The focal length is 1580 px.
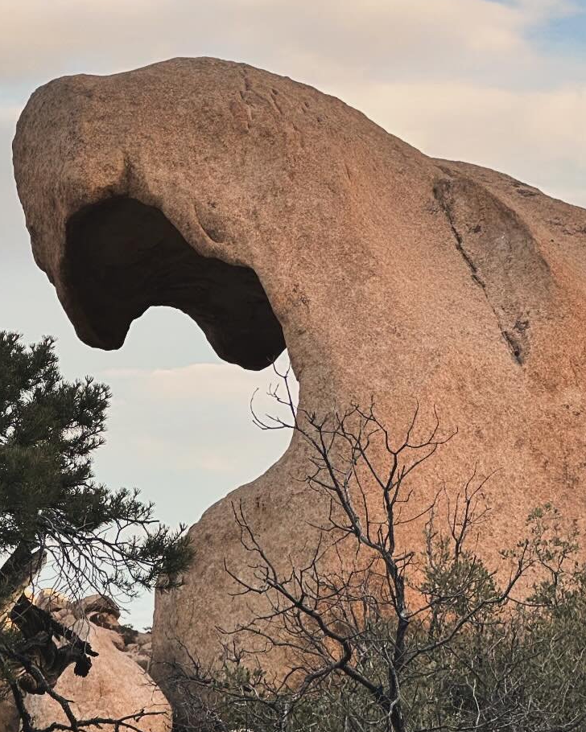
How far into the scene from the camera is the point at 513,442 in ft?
49.9

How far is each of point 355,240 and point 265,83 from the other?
2.08 meters

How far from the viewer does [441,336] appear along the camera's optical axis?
15660 millimetres

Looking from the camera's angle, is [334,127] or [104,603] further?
[104,603]

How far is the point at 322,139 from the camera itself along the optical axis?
1650cm

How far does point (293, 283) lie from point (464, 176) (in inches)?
133

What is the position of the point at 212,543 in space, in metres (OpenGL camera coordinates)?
(-0.78, -1.70, -15.37)

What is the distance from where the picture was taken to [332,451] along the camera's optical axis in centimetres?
1495

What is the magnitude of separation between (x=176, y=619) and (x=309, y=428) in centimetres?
224

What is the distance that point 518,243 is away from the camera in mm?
16841

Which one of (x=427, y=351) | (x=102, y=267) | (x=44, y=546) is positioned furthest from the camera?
(x=102, y=267)

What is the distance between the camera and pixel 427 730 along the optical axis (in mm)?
7292

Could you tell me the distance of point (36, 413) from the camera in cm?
1385

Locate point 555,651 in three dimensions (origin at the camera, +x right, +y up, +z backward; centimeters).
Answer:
(173, -189, -1049)

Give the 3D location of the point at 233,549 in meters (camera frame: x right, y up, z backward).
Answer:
(-0.57, -1.74, -15.23)

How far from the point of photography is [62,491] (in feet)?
44.0

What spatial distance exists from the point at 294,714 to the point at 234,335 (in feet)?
44.7

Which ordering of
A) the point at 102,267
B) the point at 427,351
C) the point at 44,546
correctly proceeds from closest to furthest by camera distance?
the point at 44,546 → the point at 427,351 → the point at 102,267

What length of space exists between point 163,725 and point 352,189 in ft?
18.6

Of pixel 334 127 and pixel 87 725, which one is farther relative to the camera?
pixel 334 127

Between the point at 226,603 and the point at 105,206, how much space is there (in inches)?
183

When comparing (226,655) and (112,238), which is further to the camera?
(112,238)

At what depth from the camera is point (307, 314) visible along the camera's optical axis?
1555cm
